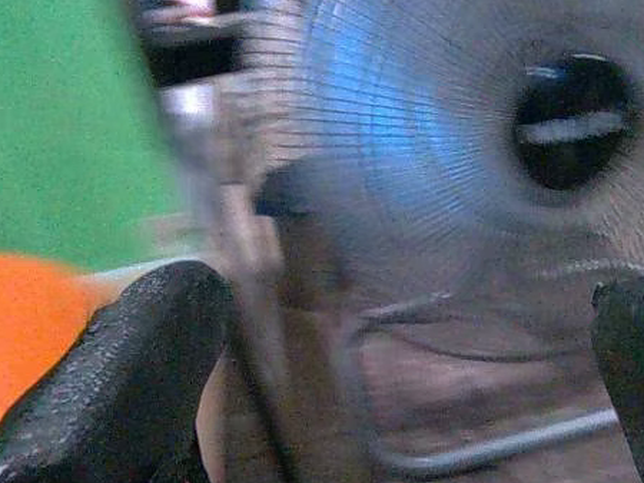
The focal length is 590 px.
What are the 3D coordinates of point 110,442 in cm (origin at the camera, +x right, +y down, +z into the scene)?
(-2.3, 2.2, 6.4)

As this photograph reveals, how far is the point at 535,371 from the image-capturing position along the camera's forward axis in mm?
580

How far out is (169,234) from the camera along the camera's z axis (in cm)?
35.5

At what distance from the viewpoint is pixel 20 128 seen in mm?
310

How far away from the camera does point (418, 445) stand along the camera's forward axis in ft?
1.830

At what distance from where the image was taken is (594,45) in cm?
35.8

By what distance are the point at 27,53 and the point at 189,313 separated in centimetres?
25.9

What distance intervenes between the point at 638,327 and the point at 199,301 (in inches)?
2.59

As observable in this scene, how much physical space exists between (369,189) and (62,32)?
0.225m

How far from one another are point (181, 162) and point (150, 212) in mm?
36

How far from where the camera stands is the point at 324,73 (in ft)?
1.303

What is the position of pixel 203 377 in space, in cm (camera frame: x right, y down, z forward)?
(-1.8, 2.1, 9.2)

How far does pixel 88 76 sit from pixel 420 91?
0.206 m

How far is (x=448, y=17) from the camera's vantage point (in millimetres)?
366

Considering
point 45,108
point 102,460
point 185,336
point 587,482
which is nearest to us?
point 102,460

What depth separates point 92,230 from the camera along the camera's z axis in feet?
1.138

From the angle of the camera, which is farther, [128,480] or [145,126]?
[145,126]

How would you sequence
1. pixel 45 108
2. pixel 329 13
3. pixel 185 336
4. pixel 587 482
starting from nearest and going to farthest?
pixel 185 336 → pixel 45 108 → pixel 329 13 → pixel 587 482

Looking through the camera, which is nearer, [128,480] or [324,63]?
[128,480]

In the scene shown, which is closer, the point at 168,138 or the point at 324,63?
the point at 168,138

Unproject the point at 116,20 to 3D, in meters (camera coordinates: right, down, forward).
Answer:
(-0.099, -0.107, 0.289)

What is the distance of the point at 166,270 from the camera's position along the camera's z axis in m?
0.092
